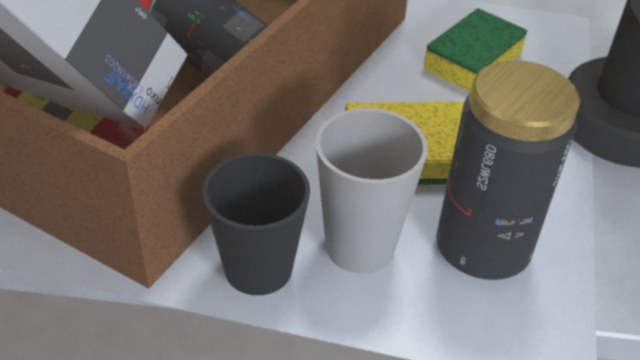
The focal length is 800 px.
How much more distant from the viewpoint is the sponge at (473, 47) than the cup at (365, 203), in inches? Tell me briefly.
Answer:
8.5 inches more distance.
How much more distant from the viewpoint is the spot at (417, 191) than the jar at (505, 167), in inches? Tell me briefly.
Answer:
5.6 inches more distance.
How much more distant from the viewpoint is the spot at (166, 18) than the spot at (155, 70), in inches? Tell me briefly.
Answer:
5.2 inches more distance.
How much more distant from the viewpoint is the spot at (351, 32) than the spot at (115, 260), in inches? Tell me briefly.
Answer:
5.6 inches more distance.
what depth is the spot at (131, 83) at
Give it in inches. Tell me briefly.
Answer:
Close to 19.9 inches.
I'd like the distance from the camera to the spot at (503, 251). Give it in inches. Tell me briefly.
Answer:
I'd estimate 21.3 inches.
Taking depth into account, what's the distance between the cup at (365, 203) and the jar at (505, 167), in inches? Tell me briefly.
Answer:
I get 3.5 inches.
